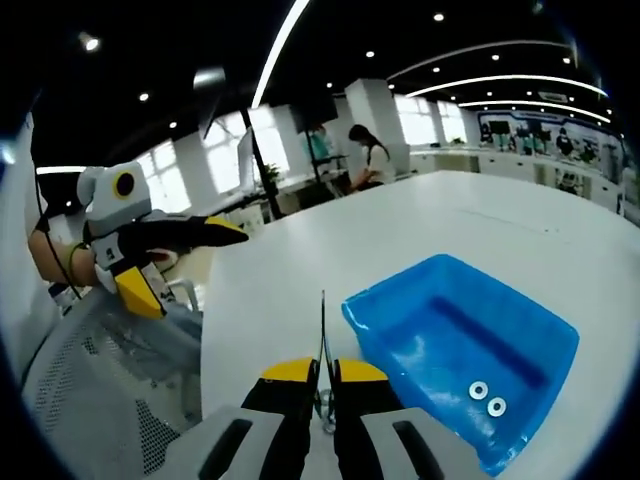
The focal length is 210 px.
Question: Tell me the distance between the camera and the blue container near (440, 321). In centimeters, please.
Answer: About 17.6cm from the camera.

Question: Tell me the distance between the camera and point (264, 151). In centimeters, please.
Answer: About 382.1cm from the camera.

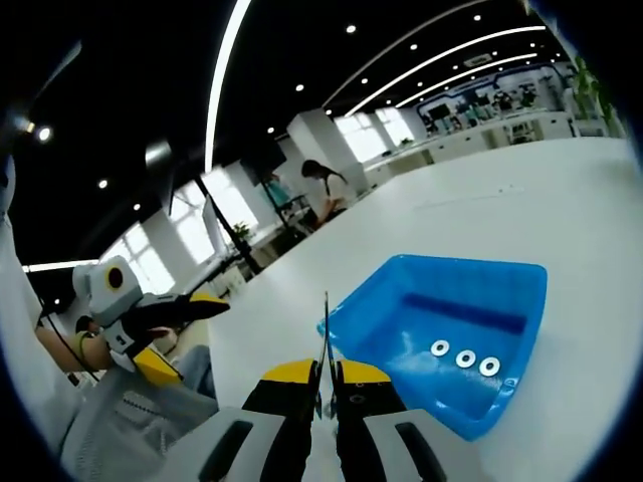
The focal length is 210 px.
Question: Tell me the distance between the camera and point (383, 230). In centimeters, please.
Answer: About 47.6cm from the camera.

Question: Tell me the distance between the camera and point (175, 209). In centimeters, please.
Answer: About 345.7cm from the camera.

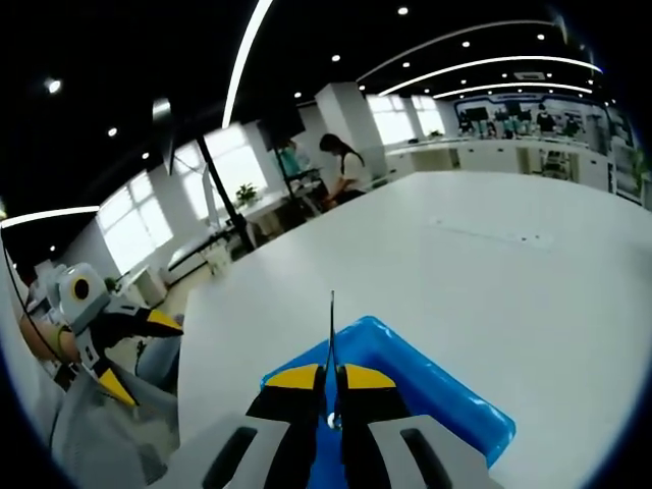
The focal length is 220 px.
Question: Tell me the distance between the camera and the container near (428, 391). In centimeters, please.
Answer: About 13.4cm from the camera.

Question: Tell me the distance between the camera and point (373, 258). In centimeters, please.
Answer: About 39.6cm from the camera.

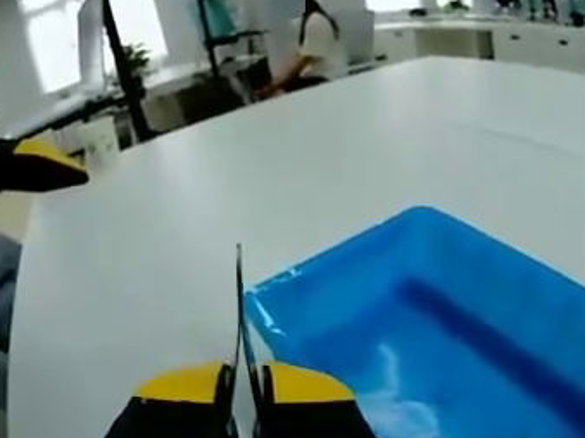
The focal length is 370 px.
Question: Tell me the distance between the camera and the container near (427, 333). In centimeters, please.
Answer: About 18.7cm from the camera.

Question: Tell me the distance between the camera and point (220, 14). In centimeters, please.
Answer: About 160.9cm from the camera.

